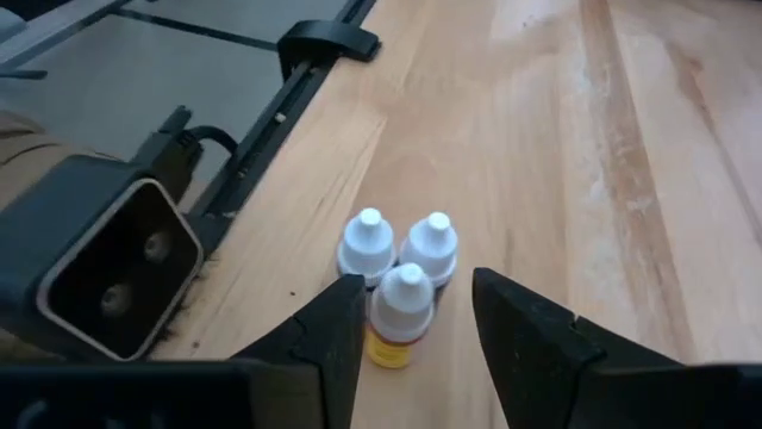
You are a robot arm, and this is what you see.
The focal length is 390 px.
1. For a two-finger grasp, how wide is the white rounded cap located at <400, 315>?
0.017 meters.
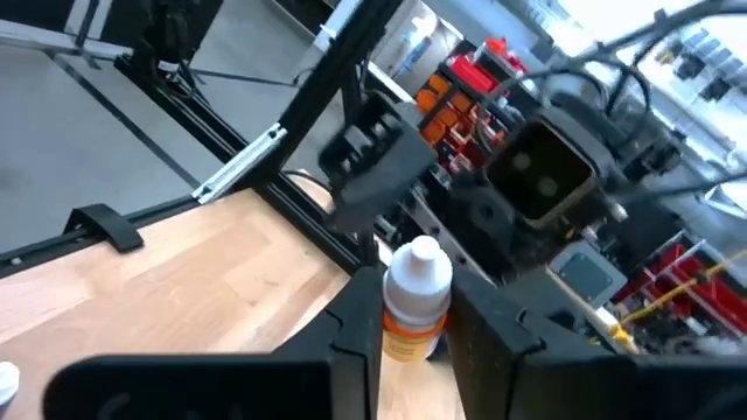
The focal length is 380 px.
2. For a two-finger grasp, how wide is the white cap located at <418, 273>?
0.016 meters.
